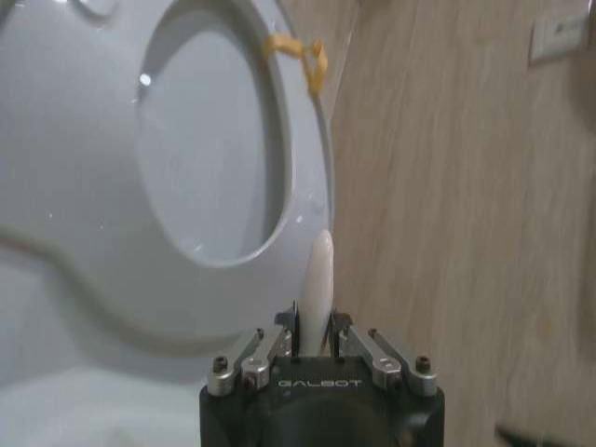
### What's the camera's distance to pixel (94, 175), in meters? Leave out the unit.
0.251

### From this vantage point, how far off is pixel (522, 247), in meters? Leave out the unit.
0.544

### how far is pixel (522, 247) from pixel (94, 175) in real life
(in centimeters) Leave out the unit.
64.4

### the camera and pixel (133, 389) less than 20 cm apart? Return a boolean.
false

